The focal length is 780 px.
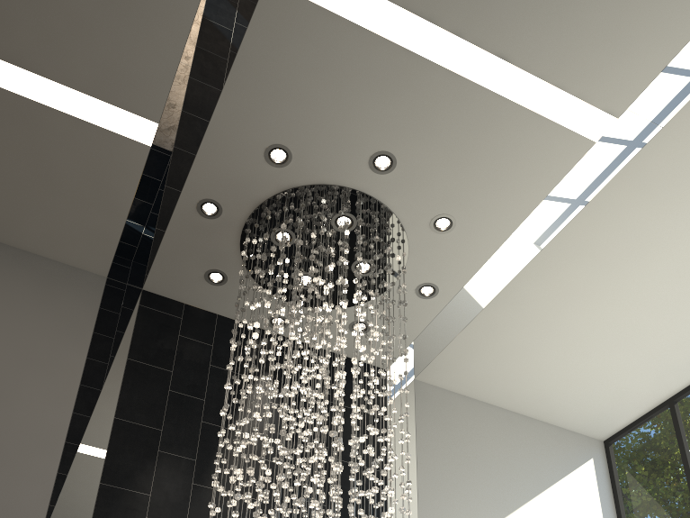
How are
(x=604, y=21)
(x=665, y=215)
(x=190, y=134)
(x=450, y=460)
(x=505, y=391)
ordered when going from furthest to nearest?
(x=505, y=391)
(x=450, y=460)
(x=665, y=215)
(x=190, y=134)
(x=604, y=21)

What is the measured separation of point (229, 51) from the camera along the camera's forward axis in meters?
5.06

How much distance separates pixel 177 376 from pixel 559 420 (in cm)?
394

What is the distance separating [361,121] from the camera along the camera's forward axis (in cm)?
538

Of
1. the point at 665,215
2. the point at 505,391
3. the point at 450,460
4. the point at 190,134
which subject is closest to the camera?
the point at 190,134

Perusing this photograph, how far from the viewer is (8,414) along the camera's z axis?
17.3 feet

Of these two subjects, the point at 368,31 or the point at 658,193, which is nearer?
the point at 368,31

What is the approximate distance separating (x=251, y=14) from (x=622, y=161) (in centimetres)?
261

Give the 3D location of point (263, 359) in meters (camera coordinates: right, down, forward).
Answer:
(-0.53, 0.64, 4.98)

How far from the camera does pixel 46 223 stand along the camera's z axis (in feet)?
19.8

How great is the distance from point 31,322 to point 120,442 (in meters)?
1.17

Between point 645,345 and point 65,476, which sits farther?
point 645,345

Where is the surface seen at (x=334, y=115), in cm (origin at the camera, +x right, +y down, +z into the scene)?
(-7, -89, 536)

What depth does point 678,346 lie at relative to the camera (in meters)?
6.91

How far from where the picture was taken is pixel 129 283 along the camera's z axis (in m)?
6.49

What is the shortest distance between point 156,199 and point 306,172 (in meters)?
1.14

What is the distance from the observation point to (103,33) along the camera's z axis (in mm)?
4991

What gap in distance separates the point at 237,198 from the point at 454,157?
5.12ft

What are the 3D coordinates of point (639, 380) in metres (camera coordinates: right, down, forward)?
(2.75, 1.13, 7.27)

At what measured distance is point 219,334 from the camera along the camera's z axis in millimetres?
6599

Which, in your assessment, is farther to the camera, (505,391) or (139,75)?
(505,391)

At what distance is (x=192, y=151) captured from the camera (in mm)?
5569

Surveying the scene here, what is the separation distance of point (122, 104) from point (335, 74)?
1.39m
